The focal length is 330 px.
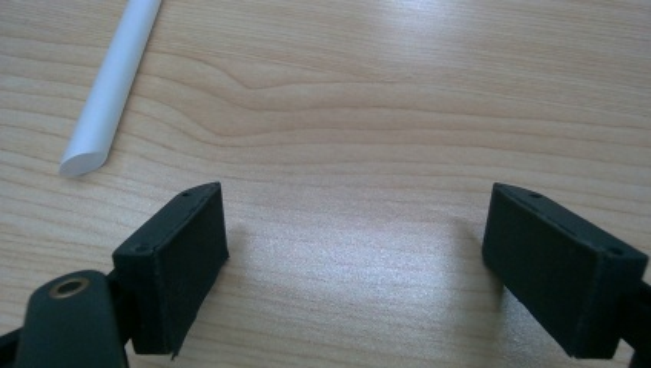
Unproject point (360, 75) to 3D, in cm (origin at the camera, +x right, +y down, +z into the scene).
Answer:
(1.5, -4.5, 14.0)

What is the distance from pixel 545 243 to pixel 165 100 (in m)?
0.135

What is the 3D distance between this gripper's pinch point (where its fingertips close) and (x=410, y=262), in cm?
2.7

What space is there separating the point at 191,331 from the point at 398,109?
0.343ft

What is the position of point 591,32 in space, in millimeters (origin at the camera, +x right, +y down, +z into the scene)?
(123, -70, 153)

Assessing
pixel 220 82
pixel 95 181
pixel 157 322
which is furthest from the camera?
pixel 220 82

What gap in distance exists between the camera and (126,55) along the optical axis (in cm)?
13.3

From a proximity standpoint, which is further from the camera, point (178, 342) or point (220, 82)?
point (220, 82)

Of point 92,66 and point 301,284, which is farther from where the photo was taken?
point 92,66

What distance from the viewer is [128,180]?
0.380 ft

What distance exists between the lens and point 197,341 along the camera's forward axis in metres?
0.093

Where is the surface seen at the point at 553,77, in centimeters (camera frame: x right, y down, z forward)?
(9.6, -4.5, 14.0)

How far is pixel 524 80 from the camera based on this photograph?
0.456ft

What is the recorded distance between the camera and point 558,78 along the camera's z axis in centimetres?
13.9

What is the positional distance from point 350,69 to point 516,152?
7.3 centimetres

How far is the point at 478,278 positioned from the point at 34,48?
7.96 inches

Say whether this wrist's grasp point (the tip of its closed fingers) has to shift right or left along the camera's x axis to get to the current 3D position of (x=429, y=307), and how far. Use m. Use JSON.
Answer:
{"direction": "right", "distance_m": 0.022}

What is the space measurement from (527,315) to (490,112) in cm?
7.5

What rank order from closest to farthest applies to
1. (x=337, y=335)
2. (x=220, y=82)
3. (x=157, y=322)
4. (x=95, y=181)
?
(x=157, y=322), (x=337, y=335), (x=95, y=181), (x=220, y=82)

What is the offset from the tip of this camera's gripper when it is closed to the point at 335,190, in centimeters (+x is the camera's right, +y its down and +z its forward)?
(-0.5, -0.4, 0.2)

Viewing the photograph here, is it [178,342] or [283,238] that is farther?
[283,238]

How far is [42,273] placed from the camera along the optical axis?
0.332ft

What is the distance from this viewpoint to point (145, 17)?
0.477 feet

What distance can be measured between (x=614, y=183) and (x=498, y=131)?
43mm

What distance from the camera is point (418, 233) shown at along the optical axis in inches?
4.25

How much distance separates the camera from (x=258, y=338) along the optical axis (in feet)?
0.308

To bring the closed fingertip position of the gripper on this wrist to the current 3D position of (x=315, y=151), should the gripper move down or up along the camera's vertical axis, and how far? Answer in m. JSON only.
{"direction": "up", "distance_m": 0.018}
